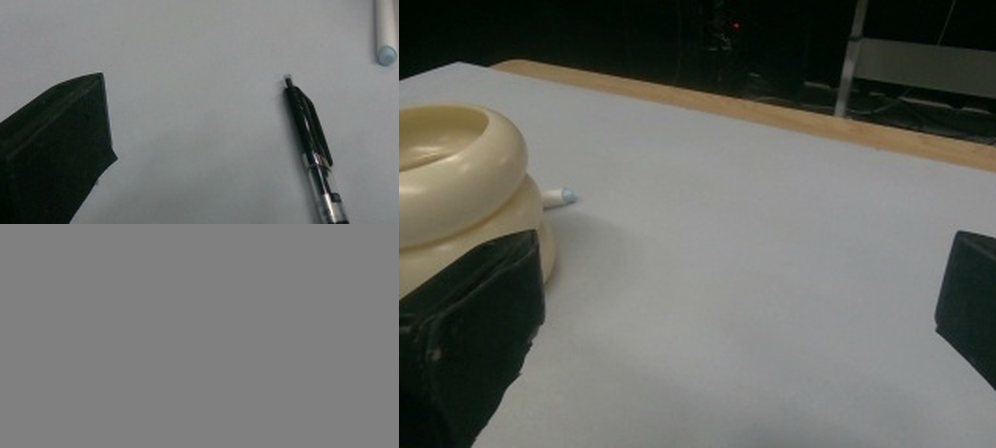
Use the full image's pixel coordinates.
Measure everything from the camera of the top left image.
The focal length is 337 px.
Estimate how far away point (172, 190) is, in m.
0.17
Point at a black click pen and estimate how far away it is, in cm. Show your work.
Pixel: (316, 156)
Edge pixels: (308, 172), (332, 165)
Apparent span = sqrt((332 - 308)**2 + (172 - 165)**2) = 25 px
Actual span ~ 1.2 cm
Depth = focal length * actual span / apparent span = 337 * 1.2 / 25 = 16.2 cm
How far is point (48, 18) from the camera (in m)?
0.24
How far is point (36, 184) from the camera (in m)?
0.06
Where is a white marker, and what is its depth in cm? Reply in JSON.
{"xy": [384, 6], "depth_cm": 25.6}
